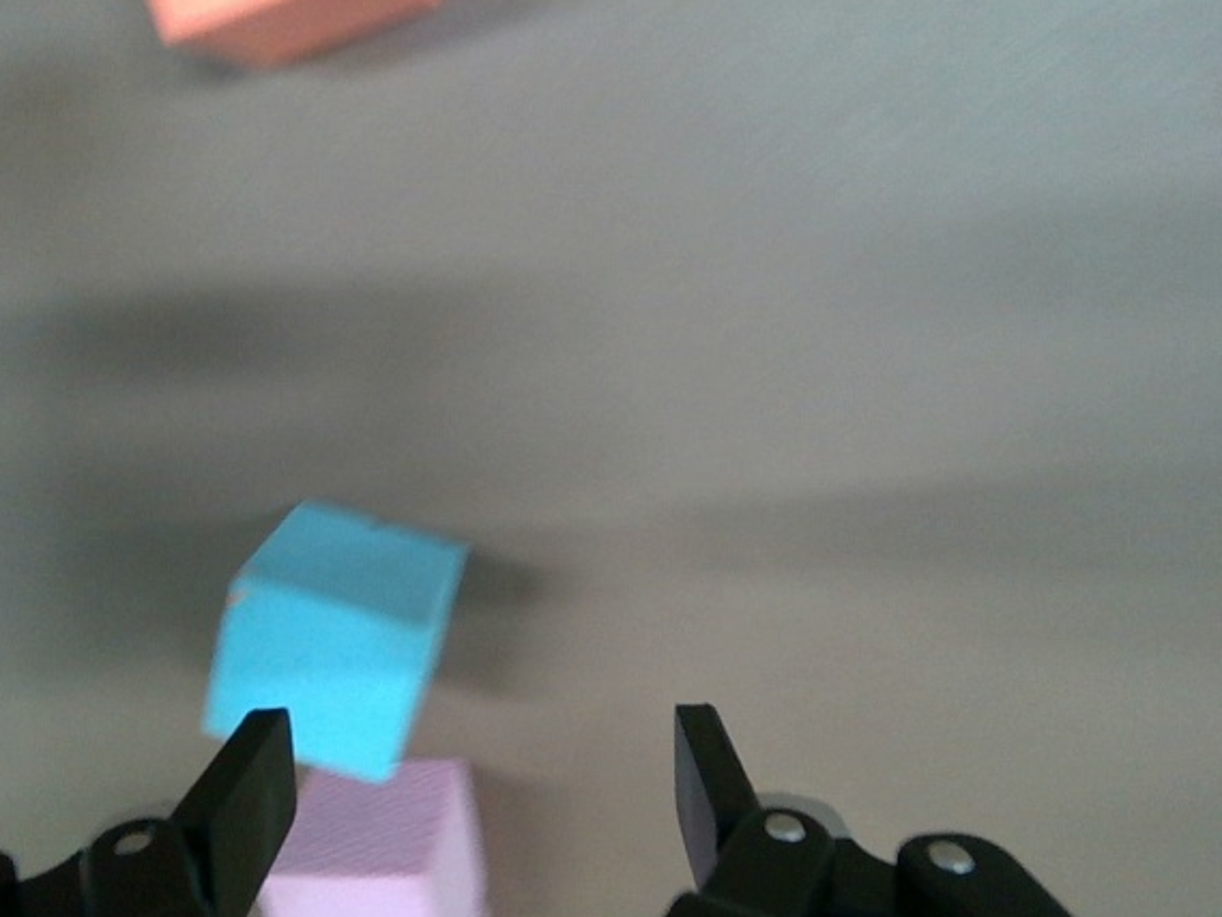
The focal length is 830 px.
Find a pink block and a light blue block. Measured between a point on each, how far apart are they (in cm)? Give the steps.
Pink block: pixel (379, 864), depth ~ 27.8 cm
Light blue block: pixel (336, 617), depth ~ 24.7 cm
Offset in the image plane ~ 9.1 cm
Depth offset = 27.8 - 24.7 = 3.1 cm
Distance = sqrt(offset in the image plane**2 + depth offset**2) = sqrt(9.1**2 + 3.1**2) = 9.6 cm
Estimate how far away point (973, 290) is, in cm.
25.6
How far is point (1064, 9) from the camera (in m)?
0.231
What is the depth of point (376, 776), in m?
0.257
